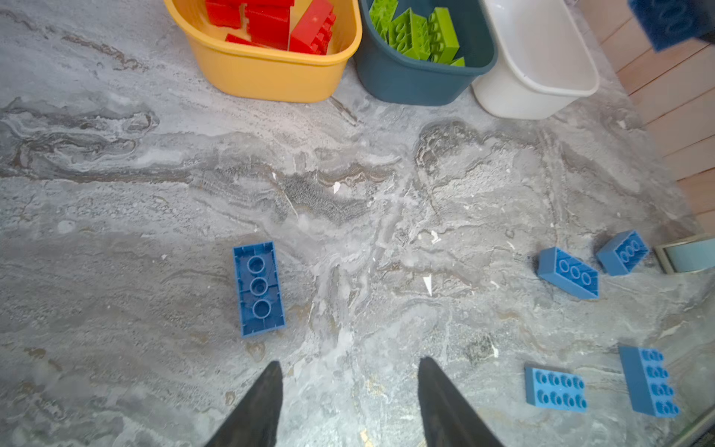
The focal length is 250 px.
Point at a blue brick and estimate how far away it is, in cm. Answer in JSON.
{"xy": [254, 258], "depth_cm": 19.7}
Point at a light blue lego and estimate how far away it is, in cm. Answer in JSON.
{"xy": [624, 252], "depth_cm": 31.4}
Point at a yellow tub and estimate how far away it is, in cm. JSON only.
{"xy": [249, 72], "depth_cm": 22.0}
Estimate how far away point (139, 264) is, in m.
0.194
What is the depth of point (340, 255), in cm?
23.9
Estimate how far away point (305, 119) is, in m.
0.270
